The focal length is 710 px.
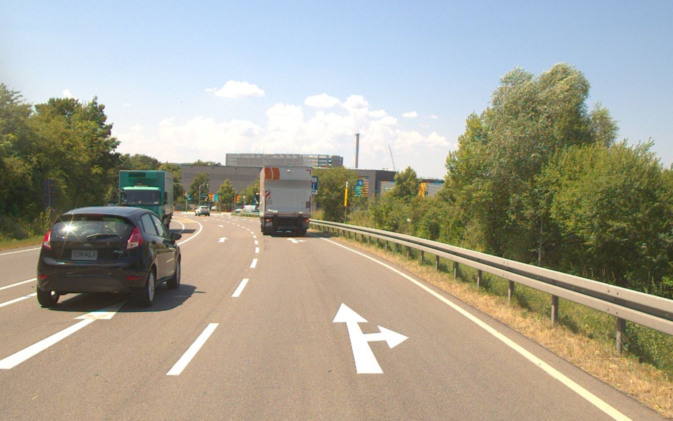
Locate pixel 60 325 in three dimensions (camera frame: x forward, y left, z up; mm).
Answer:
(9263, 3589, -1429)

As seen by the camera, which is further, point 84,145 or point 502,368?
point 84,145

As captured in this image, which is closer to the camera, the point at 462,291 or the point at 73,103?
the point at 462,291

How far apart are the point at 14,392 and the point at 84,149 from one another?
4966 cm

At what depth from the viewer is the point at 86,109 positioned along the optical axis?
61.3 meters

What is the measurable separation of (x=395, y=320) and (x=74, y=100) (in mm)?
60459

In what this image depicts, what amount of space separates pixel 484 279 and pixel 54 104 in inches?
2282

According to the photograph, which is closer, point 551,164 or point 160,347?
point 160,347

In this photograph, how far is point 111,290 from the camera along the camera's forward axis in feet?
30.9

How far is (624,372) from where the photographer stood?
6707 mm

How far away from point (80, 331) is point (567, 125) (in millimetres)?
31771

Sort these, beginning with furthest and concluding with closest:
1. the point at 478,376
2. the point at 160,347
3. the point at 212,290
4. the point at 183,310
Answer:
the point at 212,290, the point at 183,310, the point at 160,347, the point at 478,376

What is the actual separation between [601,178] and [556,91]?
348 inches

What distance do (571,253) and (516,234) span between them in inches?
234

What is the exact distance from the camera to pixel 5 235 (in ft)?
98.3

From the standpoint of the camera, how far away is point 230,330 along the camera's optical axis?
8943mm

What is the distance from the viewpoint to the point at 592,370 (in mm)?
6899

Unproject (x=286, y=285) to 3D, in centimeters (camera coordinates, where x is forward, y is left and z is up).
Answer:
(1461, 103, -146)

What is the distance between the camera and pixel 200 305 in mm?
11174

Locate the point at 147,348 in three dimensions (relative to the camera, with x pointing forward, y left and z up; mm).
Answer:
(7767, 2067, -1435)

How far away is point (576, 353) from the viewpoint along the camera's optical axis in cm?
765

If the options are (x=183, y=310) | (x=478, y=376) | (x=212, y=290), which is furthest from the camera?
(x=212, y=290)

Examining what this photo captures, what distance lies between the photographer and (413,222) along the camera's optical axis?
2614 inches
